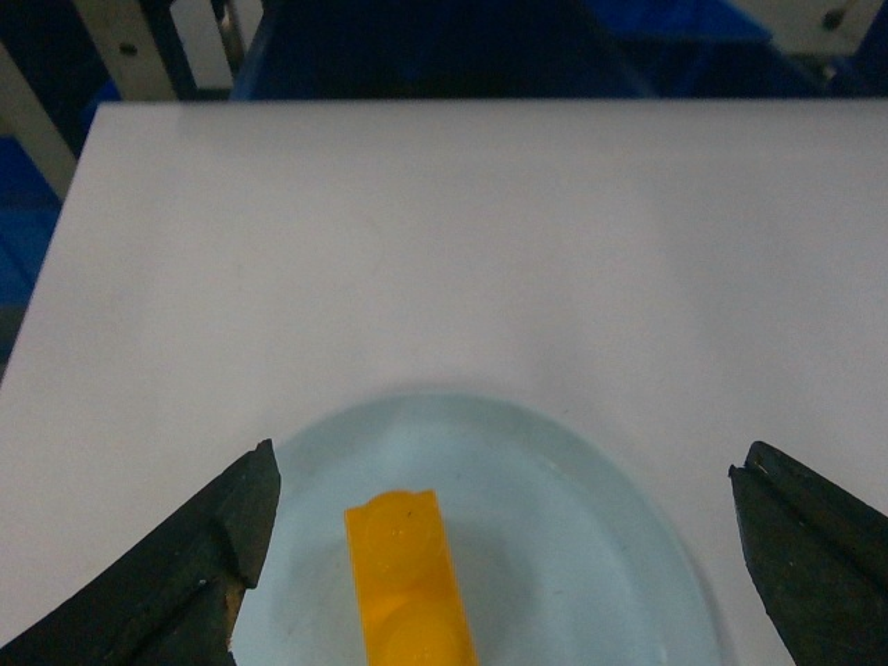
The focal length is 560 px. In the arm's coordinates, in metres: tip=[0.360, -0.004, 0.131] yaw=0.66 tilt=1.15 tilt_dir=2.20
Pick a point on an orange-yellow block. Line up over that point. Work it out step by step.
Orange-yellow block: pixel (410, 575)
Going straight down, the gripper lands at: (468, 609)
Error right in the picture: about -0.019 m
Error up in the picture: about 0.000 m
Picture right, in the arm's axes = (cos(yaw), sin(yaw)) = (cos(0.66), sin(0.66)) = (0.790, 0.613)
Picture up, in the arm's axes = (-sin(yaw), cos(yaw)) = (-0.613, 0.790)
Move = error right * picture right + error up * picture up = -0.019 * (0.790, 0.613) + 0.000 * (-0.613, 0.790) = (-0.015, -0.012) m
Target = tip + move = (0.360, -0.004) + (-0.015, -0.012) = (0.345, -0.016) m
Distance to move = sqrt((-0.015)^2 + (-0.012)^2) = 0.019 m
Lined up already (within 0.02 m)? 0.019 < 0.02, so yes
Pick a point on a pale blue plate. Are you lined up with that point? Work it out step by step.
Pale blue plate: pixel (583, 486)
Going straight down, the gripper lands at: (468, 609)
Error right in the picture: about 0.047 m
Error up in the picture: about 0.044 m
Picture right, in the arm's axes = (cos(yaw), sin(yaw)) = (cos(0.66), sin(0.66)) = (0.790, 0.613)
Picture up, in the arm's axes = (-sin(yaw), cos(yaw)) = (-0.613, 0.790)
Move = error right * picture right + error up * picture up = 0.047 * (0.790, 0.613) + 0.044 * (-0.613, 0.790) = (0.010, 0.064) m
Target = tip + move = (0.360, -0.004) + (0.010, 0.064) = (0.370, 0.060) m
Distance to move = sqrt(0.010^2 + 0.064^2) = 0.065 m
Lined up (within 0.02 m)? 0.065 >= 0.02, so no
